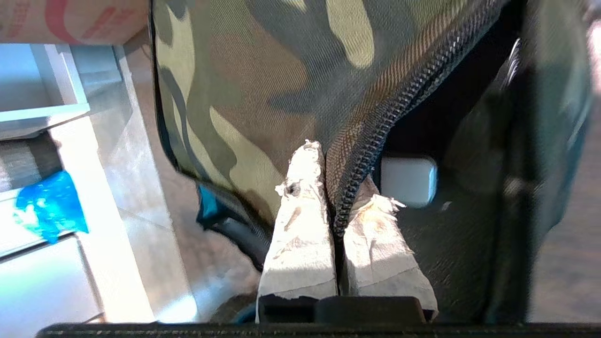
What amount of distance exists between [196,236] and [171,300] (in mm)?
439

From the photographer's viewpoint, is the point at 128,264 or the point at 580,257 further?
the point at 128,264

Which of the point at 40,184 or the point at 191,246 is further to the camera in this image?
the point at 40,184

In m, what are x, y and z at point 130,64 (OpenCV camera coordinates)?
(-0.414, -0.260, 0.725)

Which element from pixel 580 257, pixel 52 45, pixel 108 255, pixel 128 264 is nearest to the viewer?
pixel 580 257

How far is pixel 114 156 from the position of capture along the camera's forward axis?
1013 millimetres

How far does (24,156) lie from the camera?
5.225 ft

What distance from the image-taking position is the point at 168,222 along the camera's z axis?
849 millimetres

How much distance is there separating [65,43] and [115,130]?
0.36m

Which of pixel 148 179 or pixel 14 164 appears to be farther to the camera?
pixel 14 164

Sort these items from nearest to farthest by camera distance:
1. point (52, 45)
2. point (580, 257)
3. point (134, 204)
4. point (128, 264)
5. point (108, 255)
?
point (580, 257)
point (52, 45)
point (134, 204)
point (128, 264)
point (108, 255)

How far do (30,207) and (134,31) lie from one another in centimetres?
151.3

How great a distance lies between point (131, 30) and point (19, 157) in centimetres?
149.4

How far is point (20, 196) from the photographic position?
1.60 metres

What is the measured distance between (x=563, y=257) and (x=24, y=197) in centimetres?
216.2

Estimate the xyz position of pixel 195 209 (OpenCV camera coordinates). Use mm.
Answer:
(-254, 91, 719)

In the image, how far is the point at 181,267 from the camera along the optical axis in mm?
886

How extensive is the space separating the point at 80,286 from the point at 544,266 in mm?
2148

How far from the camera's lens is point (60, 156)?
166.1 centimetres

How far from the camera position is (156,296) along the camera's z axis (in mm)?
1158

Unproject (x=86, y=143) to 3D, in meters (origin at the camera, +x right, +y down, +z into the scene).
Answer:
(-0.878, -0.115, 1.222)

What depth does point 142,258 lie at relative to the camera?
1.13 metres

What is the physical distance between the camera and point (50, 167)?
167.1cm
